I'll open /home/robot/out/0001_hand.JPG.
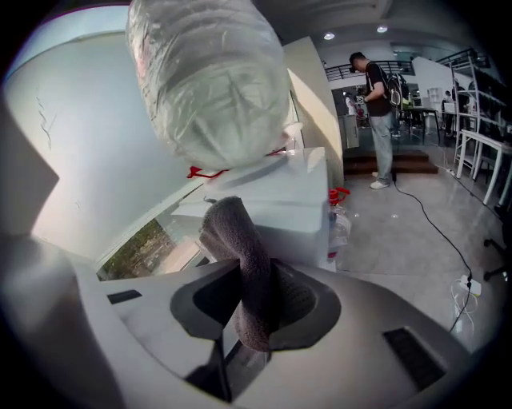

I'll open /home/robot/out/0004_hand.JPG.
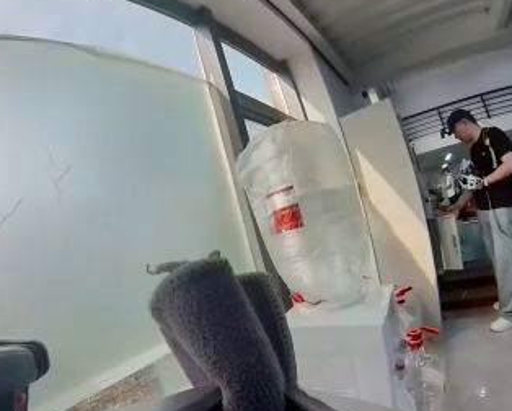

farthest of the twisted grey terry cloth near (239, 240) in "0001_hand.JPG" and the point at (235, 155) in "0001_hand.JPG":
The point at (235, 155) in "0001_hand.JPG"
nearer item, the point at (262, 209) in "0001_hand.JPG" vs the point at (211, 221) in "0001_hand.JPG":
The point at (211, 221) in "0001_hand.JPG"
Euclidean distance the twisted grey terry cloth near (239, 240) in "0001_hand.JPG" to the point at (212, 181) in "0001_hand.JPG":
15.0cm
